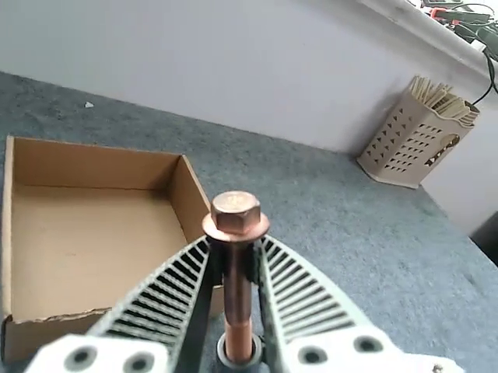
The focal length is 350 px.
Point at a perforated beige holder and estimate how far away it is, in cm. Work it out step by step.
Position in the image: (414, 139)
Opposite edges: (386, 183), (436, 113)
Size in the image = √((436 − 386)² + (183 − 113)²) = 86 px
Actual size ≈ 15.3 cm
Distance from the camera = focal length × actual size ÷ size in the image = 350 × 15.3 ÷ 86 = 62.3 cm
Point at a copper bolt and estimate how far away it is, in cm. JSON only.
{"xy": [236, 223], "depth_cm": 11.4}
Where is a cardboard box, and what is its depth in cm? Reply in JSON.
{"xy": [96, 215], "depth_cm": 31.0}
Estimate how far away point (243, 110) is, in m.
0.545
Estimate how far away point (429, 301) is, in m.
0.448
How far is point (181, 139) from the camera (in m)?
0.468
